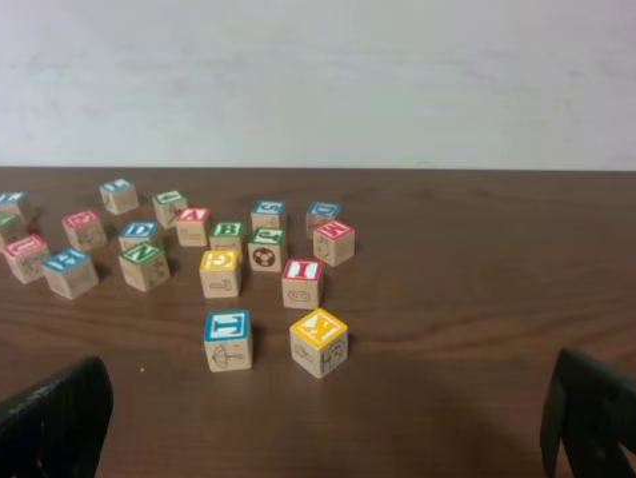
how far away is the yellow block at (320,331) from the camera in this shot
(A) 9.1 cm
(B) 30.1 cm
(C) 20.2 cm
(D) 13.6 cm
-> (B)
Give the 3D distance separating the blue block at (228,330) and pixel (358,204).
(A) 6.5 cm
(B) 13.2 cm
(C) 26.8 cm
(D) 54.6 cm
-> (C)
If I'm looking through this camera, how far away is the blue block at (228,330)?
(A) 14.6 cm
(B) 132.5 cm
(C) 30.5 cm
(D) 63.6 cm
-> (C)
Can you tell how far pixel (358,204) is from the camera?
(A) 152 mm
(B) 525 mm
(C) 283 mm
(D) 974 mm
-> (B)
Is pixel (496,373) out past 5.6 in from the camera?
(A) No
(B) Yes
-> (B)
